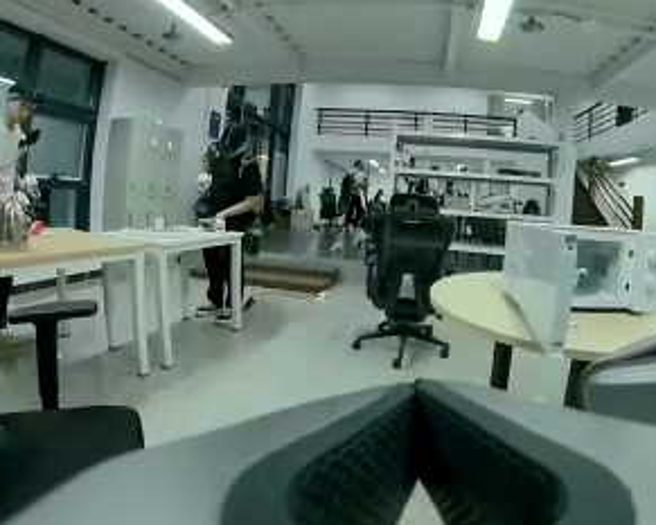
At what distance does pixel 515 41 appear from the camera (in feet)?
9.140

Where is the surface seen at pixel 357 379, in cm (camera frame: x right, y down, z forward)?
(16.3, 72.5, 210.0)

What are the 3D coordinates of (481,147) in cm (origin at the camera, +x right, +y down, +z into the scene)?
(173.2, -132.1, 350.7)

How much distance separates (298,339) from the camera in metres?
2.698

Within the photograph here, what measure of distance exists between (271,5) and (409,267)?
9.349ft

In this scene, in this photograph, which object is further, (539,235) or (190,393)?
(190,393)

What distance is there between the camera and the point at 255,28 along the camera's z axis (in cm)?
306.1

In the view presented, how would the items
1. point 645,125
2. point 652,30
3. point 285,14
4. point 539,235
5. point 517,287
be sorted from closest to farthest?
point 539,235 < point 517,287 < point 652,30 < point 285,14 < point 645,125

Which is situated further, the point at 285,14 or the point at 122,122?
the point at 122,122

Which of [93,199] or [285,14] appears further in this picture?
[93,199]

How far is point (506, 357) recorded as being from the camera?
125.9 cm

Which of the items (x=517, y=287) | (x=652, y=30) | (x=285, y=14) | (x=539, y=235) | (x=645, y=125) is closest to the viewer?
(x=539, y=235)

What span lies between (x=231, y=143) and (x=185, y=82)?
10.228ft

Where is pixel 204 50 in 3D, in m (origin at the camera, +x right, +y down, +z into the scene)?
(-1.782, -2.743, 4.114)

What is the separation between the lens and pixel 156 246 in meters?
1.953

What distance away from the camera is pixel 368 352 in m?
2.471

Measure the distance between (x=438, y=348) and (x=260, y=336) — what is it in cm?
136.0

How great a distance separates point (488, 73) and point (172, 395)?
4.473 m

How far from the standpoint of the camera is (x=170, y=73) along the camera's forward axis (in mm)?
4448

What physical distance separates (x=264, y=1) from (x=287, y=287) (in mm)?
3021

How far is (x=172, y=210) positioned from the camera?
15.161 feet

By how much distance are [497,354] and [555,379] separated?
37.71 inches

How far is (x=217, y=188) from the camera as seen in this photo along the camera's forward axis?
9.228 ft
